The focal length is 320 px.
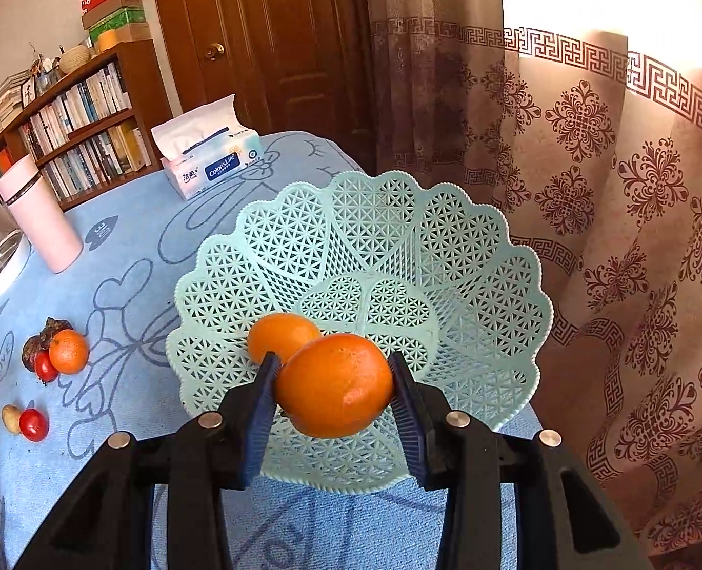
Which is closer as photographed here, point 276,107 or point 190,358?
point 190,358

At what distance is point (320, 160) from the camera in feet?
1.257

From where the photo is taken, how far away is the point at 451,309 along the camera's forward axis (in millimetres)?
205

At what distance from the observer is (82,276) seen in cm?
27.0

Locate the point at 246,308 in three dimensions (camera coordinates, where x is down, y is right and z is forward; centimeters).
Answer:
(1.6, -7.0, 20.5)

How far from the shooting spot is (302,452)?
129 mm

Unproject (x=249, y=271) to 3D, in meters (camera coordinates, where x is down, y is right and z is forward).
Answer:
(-0.010, -0.072, 0.216)

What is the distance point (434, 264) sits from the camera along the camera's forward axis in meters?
0.225

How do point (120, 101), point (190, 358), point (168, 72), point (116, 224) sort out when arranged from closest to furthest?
point (190, 358)
point (116, 224)
point (120, 101)
point (168, 72)

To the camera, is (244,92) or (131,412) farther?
(244,92)

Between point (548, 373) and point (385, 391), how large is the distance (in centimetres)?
54.1

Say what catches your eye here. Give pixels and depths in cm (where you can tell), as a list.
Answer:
- curtain [616,201]
- mint lattice basket [437,232]: 22.5 cm

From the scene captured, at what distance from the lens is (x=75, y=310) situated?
0.769 feet

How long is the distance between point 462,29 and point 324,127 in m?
0.711

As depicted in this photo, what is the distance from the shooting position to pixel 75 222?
36.4cm

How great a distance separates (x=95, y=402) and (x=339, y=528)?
198 millimetres

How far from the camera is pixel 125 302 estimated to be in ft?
0.779

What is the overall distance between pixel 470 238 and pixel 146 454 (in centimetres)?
21.5
